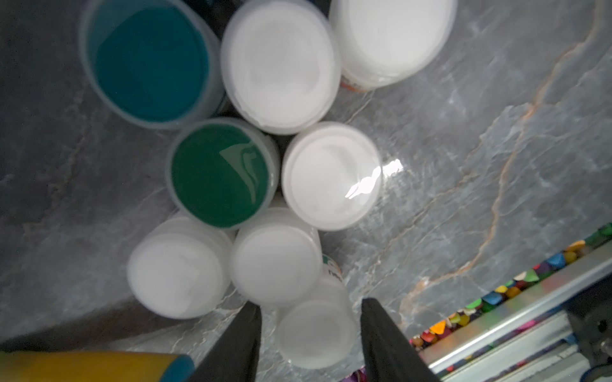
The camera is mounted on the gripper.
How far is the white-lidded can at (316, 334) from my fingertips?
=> I'd put it at 13mm.
